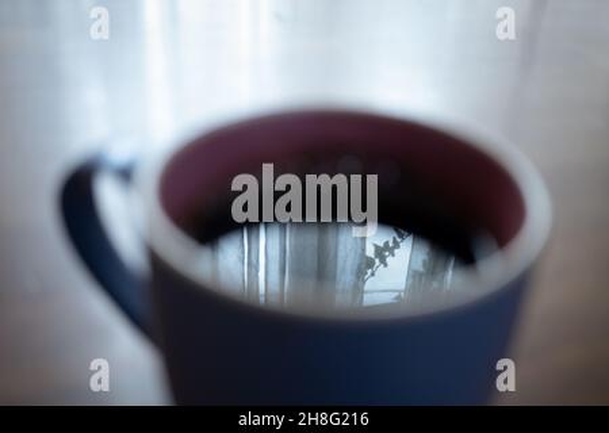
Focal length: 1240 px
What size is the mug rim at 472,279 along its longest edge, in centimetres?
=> Based on the photo, the length of the mug rim at 472,279 is estimated at 8.3 cm.
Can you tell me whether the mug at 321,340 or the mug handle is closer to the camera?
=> Of the mug at 321,340 and the mug handle, nearest the camera position is the mug.
